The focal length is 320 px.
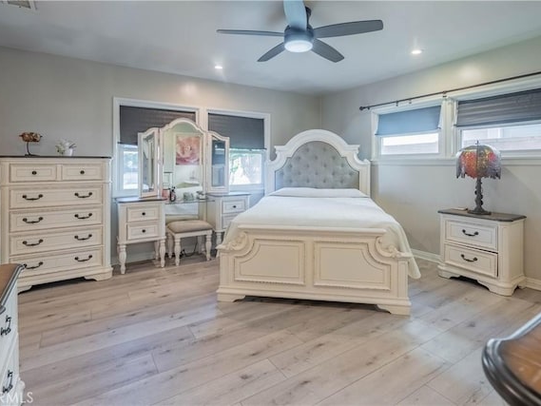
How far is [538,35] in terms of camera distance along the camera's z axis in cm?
301

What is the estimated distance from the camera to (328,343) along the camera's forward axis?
2.20 m

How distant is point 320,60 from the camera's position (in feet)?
12.7

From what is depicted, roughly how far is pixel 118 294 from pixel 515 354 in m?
3.32

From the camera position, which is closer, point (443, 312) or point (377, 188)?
point (443, 312)

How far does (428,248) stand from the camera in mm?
4181

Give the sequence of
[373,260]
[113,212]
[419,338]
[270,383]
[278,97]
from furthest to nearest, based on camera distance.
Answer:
[278,97]
[113,212]
[373,260]
[419,338]
[270,383]

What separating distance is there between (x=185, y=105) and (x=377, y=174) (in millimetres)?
2995

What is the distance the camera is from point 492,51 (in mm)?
3381

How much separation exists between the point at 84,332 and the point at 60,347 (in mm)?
217

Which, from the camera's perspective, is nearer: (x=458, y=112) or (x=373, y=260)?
(x=373, y=260)

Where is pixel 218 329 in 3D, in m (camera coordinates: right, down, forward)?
(-0.40, 0.96, 2.44)

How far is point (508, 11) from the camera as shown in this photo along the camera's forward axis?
2.61m

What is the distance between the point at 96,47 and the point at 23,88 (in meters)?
0.95

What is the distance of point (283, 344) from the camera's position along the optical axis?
2.20 m

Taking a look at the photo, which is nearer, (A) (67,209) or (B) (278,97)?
(A) (67,209)

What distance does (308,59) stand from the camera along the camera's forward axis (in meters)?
3.84

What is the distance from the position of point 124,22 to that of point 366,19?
2.19 metres

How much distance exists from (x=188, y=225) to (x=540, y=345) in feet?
12.9

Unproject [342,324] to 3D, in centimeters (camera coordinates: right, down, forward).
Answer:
(57, 96, 247)

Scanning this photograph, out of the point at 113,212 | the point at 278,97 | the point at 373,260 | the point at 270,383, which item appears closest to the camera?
the point at 270,383

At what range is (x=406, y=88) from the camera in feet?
14.1

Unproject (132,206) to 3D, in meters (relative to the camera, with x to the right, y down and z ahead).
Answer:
(-1.63, 0.05, 3.83)
